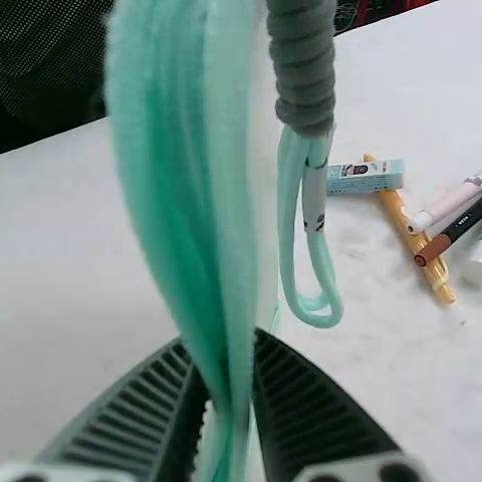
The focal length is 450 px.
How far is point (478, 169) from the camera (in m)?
0.339
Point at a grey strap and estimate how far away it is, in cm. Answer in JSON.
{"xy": [303, 60], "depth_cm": 9.8}
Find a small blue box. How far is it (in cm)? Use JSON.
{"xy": [364, 177], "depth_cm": 31.6}
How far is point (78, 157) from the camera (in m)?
0.404
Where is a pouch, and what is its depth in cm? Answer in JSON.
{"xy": [179, 151], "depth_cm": 9.4}
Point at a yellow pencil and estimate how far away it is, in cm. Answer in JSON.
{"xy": [419, 241], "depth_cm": 28.6}
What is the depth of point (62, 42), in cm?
55.7
